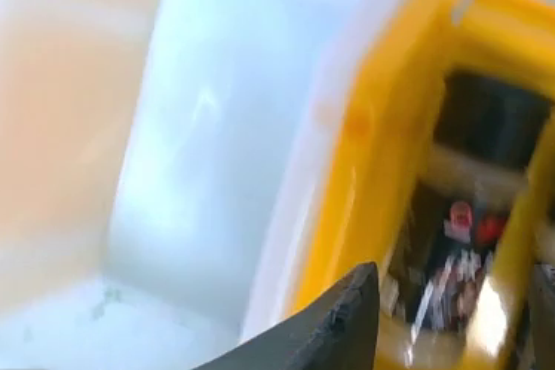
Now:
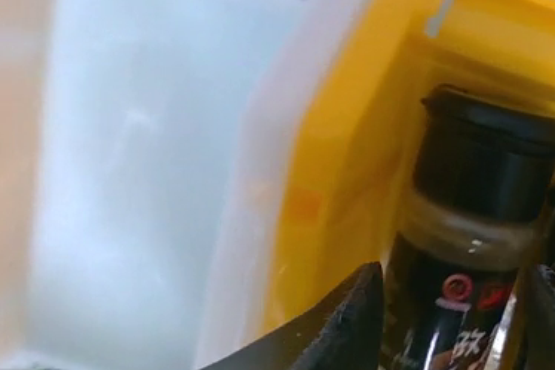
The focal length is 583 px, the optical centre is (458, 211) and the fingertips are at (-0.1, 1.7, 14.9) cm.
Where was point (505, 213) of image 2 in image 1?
[503, 160]
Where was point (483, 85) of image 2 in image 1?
[490, 66]
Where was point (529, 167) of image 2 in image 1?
[523, 125]
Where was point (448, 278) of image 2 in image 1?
[454, 205]
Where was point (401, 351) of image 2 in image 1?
[412, 271]
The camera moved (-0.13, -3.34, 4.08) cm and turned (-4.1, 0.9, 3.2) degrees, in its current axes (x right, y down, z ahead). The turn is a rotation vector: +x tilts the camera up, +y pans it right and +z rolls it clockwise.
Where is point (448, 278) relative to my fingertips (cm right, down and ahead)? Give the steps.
In image 1: (454, 205)
Lens distortion: small
Corrected for the turn = (454, 205) rotated by (4.1, -0.9, -3.2) degrees = (443, 164)
Parallax in y = 164 - 278 = -114 px
Pixels from centre = 164 - 211 = -47 px
Depth = (focal length · move down - pixels from centre · move ahead) / parallax = (583 · (-3.34) - (-47) · 4.08) / (-114) = (-1947.22 - (-191.76)) / (-114) = -1755.46 / (-114) = 15.4 cm
Right of the camera = (x - centre x) · depth / focal length = (448 - 458) · 15.4 / 583 = -0.3 cm
Down from the camera = (y - centre y) · depth / focal length = (278 - 211) · 15.4 / 583 = 1.8 cm
Offset = (right, down, depth) - fingertips = (-0.3, 1.8, 15.4) - (-0.1, 1.7, 14.9) = (-0.2, 0.1, 0.5) cm
If I closed now, would that point be between the fingertips? yes
